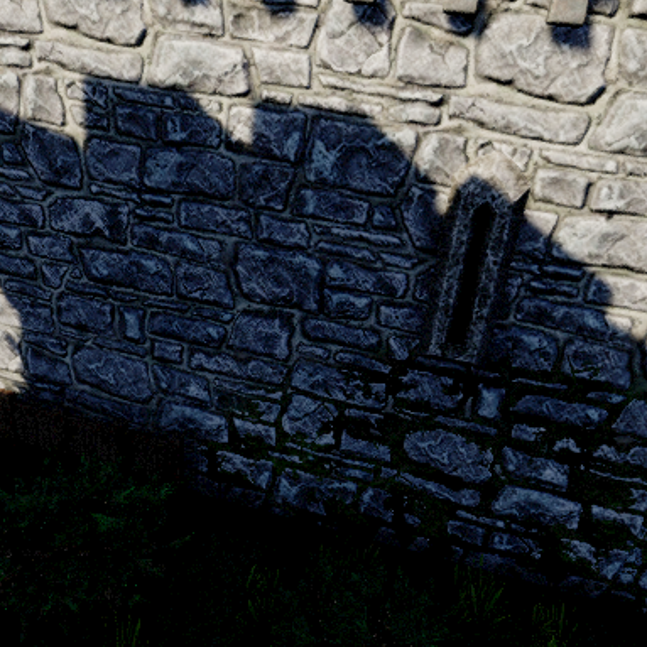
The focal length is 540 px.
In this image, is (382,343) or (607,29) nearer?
(607,29)

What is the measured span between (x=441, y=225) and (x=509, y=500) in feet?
13.1

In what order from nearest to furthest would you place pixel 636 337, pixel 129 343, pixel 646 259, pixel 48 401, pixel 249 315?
1. pixel 646 259
2. pixel 636 337
3. pixel 249 315
4. pixel 129 343
5. pixel 48 401

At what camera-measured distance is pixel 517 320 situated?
6420 mm

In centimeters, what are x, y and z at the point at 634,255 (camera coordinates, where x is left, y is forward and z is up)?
(-339, 579, 75)

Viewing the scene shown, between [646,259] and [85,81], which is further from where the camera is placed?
[85,81]

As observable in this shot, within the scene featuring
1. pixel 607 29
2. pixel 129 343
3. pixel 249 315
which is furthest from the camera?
pixel 129 343

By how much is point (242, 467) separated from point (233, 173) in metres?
4.46

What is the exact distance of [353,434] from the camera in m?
7.71

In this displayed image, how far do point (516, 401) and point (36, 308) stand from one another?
271 inches

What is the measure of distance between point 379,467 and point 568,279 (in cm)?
366

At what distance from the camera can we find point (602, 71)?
16.7ft

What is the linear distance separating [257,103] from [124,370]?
445cm

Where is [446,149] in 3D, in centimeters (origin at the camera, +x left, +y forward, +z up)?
(-136, 575, 192)

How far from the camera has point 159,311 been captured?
298 inches

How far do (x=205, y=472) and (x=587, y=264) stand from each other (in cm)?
624

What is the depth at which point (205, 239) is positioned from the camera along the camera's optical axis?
6919 millimetres

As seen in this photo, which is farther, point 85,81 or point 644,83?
point 85,81

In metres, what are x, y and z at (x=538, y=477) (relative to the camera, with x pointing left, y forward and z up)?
(-2.84, 7.30, -1.99)

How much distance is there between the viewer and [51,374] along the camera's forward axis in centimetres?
855

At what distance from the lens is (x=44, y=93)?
6560 millimetres

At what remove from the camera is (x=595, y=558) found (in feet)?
25.1

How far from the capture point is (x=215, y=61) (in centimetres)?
591
